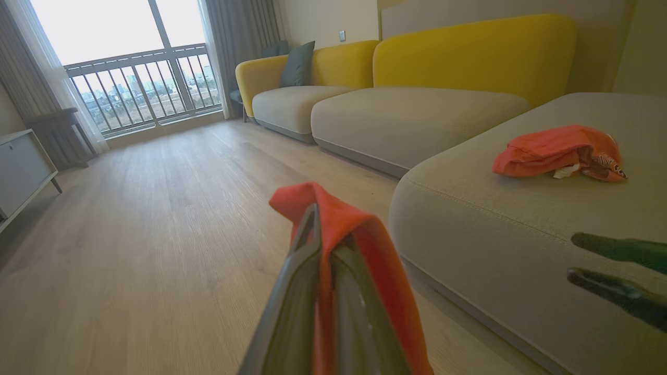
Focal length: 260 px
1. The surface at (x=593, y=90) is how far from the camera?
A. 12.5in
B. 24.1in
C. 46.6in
C
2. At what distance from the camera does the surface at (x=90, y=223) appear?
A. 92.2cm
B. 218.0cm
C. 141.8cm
C
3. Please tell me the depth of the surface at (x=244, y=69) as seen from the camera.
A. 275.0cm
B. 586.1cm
A
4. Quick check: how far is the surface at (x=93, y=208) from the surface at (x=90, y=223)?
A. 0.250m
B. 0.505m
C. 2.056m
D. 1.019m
A
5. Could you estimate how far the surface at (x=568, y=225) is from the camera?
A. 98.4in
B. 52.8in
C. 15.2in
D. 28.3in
C
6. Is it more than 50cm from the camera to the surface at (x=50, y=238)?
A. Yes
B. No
A
